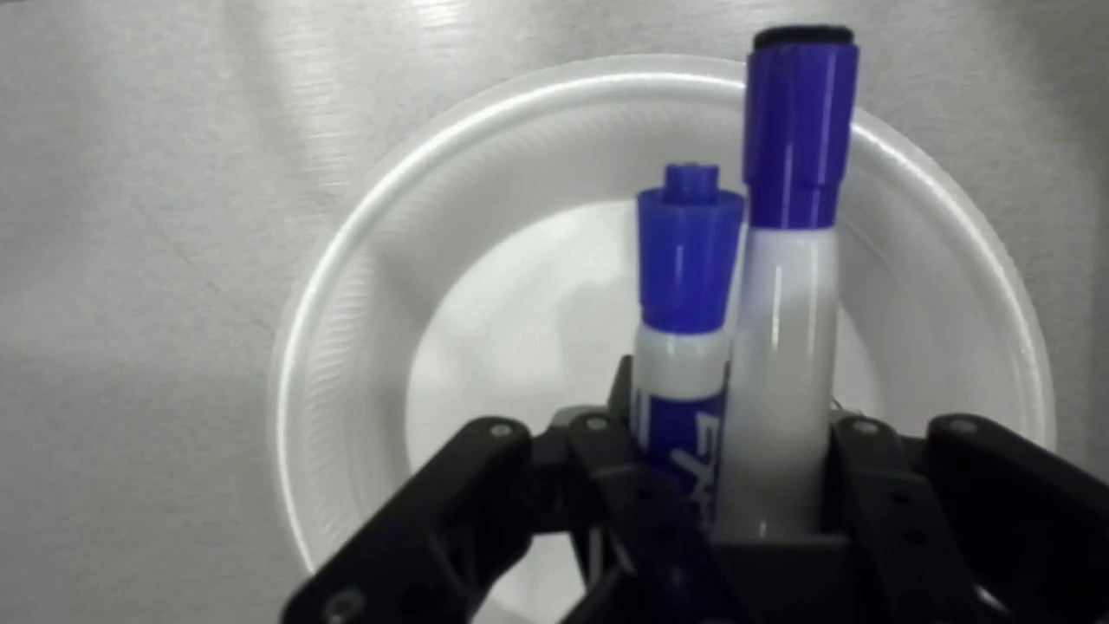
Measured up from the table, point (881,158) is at 1 in.
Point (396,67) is 0 in above the table.
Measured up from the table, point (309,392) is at 1 in.
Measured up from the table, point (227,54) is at 0 in.
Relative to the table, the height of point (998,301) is 1 in.
